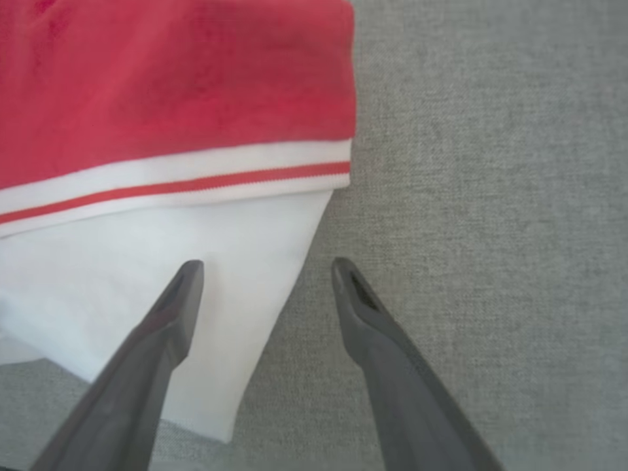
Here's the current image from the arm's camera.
the white sleeve near column 108, row 280 depth (inches): 4.2
range to the spot at pixel column 167, row 222 (inches): 4.4
depth separation the spot at pixel column 140, row 394 to the spot at pixel column 89, row 271 (inches): 1.8
camera depth of the spot at pixel column 233, row 444 (inches): 4.0
the spot at pixel column 218, row 292 camera range (inches): 4.3
